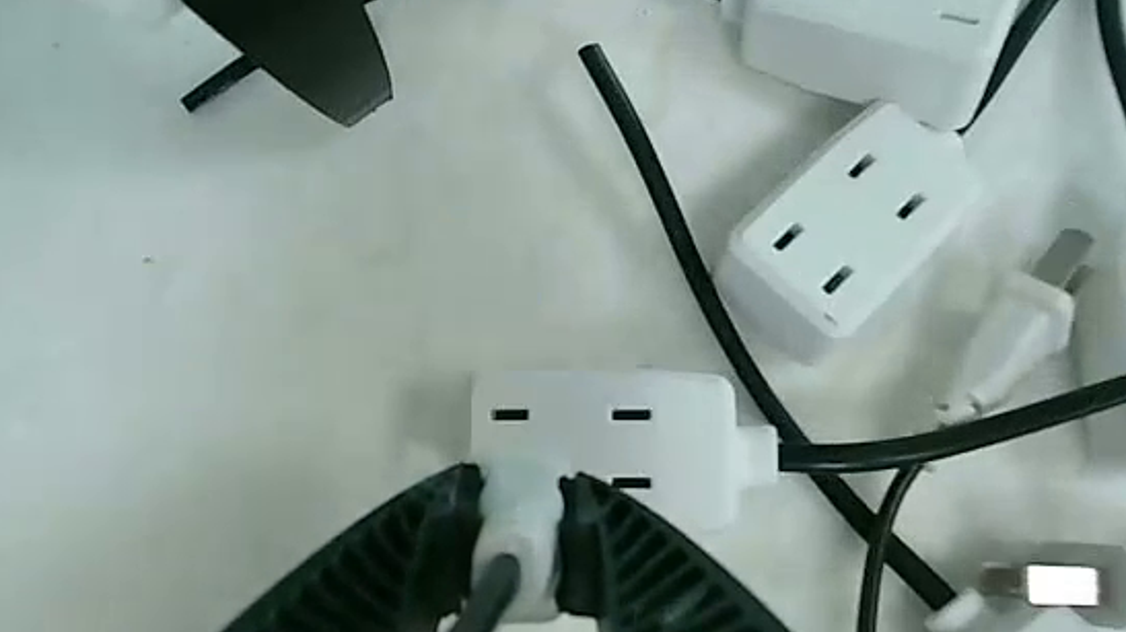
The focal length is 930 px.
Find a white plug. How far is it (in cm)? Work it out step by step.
Pixel: (818, 258)
Edges: (754, 323), (943, 134)
Apparent size = √((943 - 754)² + (323 - 134)²) = 267 px
Physical size ≈ 5.2 cm
Distance = focal length × physical size / apparent size = 930 × 5.2 / 267 = 18.1 cm
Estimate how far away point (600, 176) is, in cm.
19.8
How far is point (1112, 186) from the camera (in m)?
0.200
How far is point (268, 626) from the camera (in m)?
0.095
